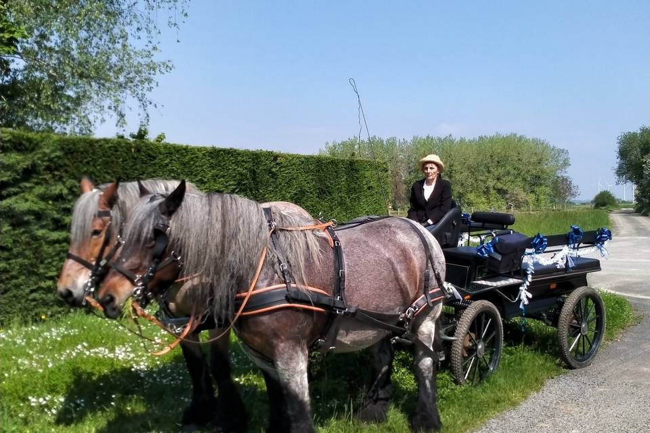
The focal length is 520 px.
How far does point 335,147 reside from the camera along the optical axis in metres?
42.6

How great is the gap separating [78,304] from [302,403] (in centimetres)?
125

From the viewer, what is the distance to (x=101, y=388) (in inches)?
170

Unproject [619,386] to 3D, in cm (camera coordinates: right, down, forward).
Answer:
(263, 153, 466)

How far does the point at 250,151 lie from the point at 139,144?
7.27 feet

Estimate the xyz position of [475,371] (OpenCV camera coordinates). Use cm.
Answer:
(133, 137, 460)

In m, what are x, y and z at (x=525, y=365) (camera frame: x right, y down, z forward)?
(1.89, 1.41, 4.92)

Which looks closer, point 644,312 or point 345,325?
point 345,325

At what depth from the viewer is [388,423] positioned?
12.3 ft

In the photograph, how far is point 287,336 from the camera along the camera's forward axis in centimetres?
280

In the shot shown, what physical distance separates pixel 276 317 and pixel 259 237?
1.44 feet

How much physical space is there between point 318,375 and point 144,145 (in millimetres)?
4626

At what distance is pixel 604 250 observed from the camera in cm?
556

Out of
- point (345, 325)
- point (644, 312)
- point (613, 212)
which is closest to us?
point (345, 325)

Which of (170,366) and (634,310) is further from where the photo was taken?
(634,310)

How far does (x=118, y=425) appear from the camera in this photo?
3.73 m

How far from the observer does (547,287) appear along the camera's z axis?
5246 millimetres

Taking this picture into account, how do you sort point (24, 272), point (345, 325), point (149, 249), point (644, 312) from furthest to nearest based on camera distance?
point (644, 312) → point (24, 272) → point (345, 325) → point (149, 249)

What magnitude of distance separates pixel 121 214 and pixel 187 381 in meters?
2.42

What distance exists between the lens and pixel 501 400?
13.9 ft

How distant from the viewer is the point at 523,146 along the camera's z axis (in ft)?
141

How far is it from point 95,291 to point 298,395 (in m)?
1.17

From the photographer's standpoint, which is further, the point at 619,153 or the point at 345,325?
the point at 619,153
